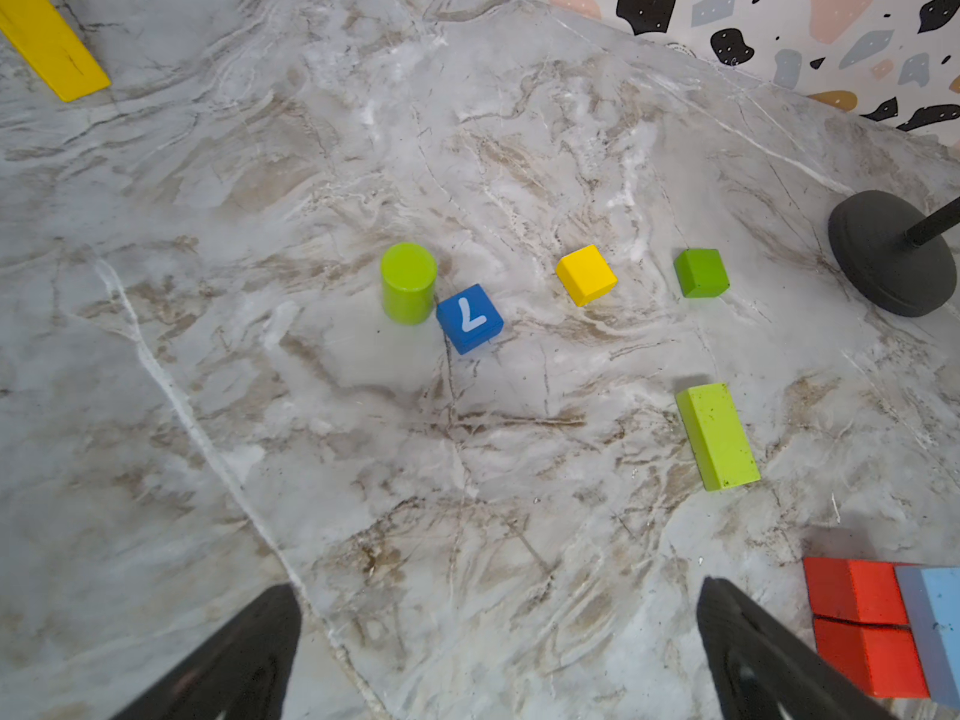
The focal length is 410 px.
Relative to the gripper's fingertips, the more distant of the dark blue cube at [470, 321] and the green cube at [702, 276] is the green cube.
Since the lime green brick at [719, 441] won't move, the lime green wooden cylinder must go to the right in the image to meet it.
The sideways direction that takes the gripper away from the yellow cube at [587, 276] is left.
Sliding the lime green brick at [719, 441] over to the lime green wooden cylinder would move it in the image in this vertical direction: up.
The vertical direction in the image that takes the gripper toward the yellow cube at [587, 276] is up.
